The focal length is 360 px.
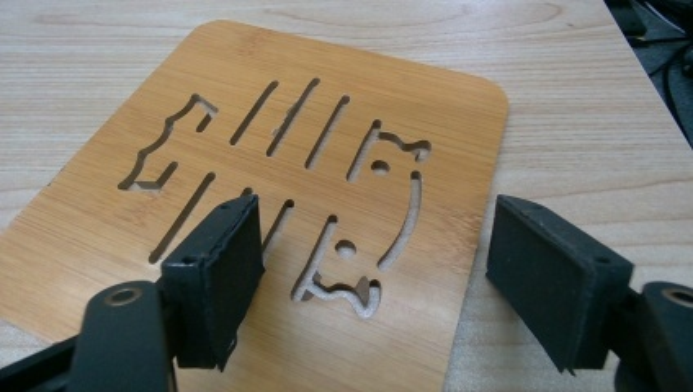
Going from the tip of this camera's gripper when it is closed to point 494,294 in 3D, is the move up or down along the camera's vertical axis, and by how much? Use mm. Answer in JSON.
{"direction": "down", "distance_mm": 22}

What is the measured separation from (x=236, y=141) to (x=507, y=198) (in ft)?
0.311

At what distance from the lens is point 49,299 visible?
105 millimetres

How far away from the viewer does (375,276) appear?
105 millimetres

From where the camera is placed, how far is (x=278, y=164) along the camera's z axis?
0.127m

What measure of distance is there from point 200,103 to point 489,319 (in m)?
0.131

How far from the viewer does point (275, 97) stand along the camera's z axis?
14.3cm

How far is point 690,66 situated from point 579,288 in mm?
1317

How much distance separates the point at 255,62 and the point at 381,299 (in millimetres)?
112

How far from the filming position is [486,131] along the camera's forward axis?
0.421 ft

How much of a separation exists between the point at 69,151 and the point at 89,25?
0.081m

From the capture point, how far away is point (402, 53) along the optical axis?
154mm

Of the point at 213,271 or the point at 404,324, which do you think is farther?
the point at 404,324

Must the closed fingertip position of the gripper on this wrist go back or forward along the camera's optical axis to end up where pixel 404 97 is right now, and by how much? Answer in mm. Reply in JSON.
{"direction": "forward", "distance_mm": 26}

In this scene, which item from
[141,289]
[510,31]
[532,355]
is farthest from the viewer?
[510,31]

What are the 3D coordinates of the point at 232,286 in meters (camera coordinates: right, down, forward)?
(-0.024, 0.019, 0.074)

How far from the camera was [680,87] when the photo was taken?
3.044 ft

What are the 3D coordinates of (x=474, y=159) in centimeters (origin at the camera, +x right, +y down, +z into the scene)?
(4.5, -1.3, 12.3)

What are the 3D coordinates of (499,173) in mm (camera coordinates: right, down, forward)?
(53, -7, 121)

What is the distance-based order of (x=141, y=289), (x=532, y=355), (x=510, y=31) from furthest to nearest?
(x=510, y=31), (x=532, y=355), (x=141, y=289)

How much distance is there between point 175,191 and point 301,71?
0.071 metres

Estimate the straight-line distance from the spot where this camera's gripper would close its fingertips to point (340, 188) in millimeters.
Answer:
16

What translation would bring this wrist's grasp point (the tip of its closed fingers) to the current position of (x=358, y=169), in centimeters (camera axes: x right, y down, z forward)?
(-0.4, -1.6, 1.2)

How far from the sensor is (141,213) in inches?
4.68

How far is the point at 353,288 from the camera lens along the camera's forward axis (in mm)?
103

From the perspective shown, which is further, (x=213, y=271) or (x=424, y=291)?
(x=424, y=291)

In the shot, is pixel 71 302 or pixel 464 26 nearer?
pixel 71 302
